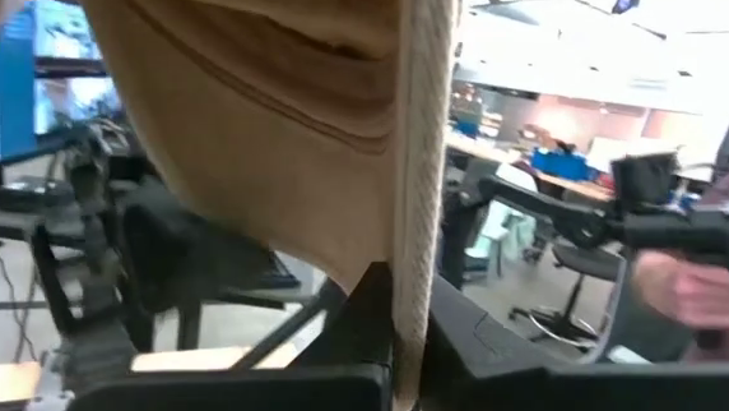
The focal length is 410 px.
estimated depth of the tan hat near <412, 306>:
8 cm
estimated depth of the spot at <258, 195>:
17 cm
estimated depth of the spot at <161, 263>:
20 cm
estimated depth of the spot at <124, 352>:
58 cm
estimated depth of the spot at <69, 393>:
62 cm
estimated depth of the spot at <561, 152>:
360 cm
